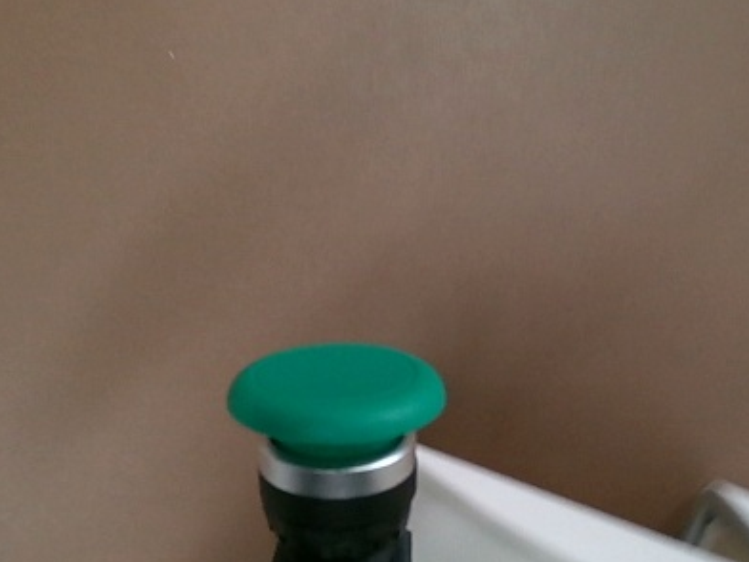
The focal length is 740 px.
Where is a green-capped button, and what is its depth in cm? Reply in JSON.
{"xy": [337, 406], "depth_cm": 13.1}
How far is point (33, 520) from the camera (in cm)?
41.0
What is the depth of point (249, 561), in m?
0.406
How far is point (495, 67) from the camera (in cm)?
33.3
